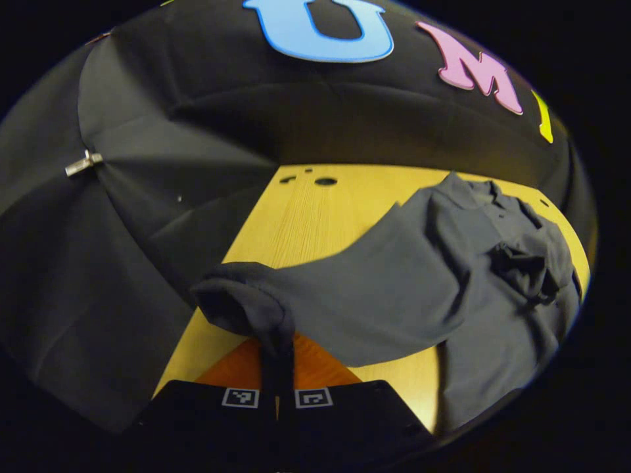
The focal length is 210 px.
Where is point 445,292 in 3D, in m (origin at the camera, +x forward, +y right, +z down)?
(0.205, 0.156, 0.071)

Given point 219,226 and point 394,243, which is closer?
point 394,243

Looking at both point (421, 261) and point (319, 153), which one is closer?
point (421, 261)

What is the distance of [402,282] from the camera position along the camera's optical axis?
9.07 inches

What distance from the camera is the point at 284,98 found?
39.3 cm

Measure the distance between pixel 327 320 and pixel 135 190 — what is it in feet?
1.767

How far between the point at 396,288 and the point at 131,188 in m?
0.596

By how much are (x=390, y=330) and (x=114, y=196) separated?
0.618m

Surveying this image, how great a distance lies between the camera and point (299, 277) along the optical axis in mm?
232

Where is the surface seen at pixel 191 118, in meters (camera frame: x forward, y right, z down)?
(0.395, -0.302, -0.357)

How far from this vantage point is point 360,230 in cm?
33.9

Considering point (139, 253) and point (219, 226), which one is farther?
point (219, 226)

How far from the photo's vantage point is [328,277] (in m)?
0.241

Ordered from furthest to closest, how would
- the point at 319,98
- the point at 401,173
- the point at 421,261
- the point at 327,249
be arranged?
the point at 401,173 > the point at 319,98 > the point at 327,249 > the point at 421,261

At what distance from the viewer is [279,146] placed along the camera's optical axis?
0.525 meters

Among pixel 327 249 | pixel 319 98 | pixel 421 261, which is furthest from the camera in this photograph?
pixel 319 98

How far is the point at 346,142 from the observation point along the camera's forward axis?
1.687ft

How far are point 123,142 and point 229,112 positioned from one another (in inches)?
11.24

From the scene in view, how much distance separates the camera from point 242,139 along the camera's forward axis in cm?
48.8

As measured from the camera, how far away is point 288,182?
0.507 metres

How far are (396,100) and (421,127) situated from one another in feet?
0.358

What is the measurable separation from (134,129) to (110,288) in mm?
461

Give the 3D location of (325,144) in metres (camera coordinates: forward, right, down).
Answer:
(0.523, 0.035, -0.283)
